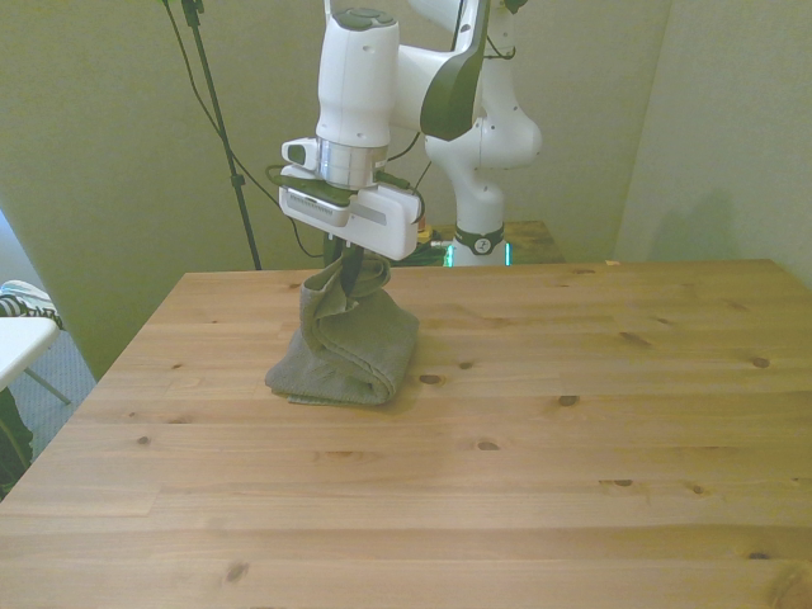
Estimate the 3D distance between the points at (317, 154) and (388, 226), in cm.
11.7
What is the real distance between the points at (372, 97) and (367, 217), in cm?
13.8
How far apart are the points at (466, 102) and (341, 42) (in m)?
0.159
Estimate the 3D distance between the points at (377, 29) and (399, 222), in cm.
20.1
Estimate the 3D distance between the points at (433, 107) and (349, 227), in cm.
17.5
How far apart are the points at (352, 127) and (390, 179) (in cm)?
7.3
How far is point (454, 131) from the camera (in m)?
0.612
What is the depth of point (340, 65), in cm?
51.8
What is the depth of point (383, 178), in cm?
59.0
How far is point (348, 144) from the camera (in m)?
0.568
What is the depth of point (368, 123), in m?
0.554
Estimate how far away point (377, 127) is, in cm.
56.3
